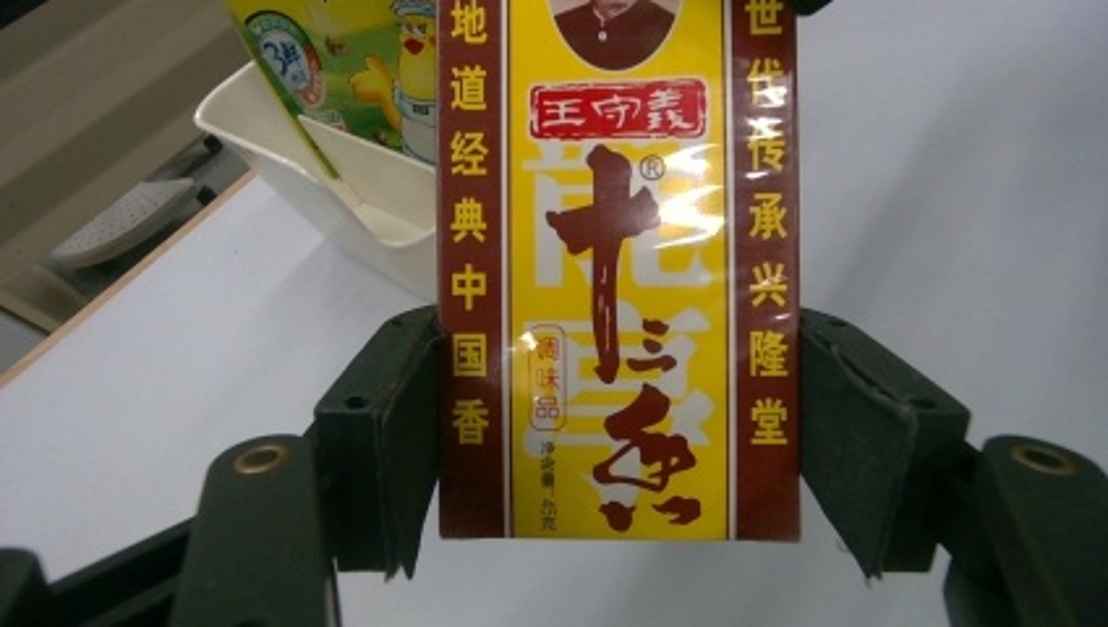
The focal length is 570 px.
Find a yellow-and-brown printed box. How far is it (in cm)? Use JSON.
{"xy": [620, 228], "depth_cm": 8.2}
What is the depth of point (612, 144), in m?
0.082
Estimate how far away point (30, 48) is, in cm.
100.7
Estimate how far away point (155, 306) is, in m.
0.343
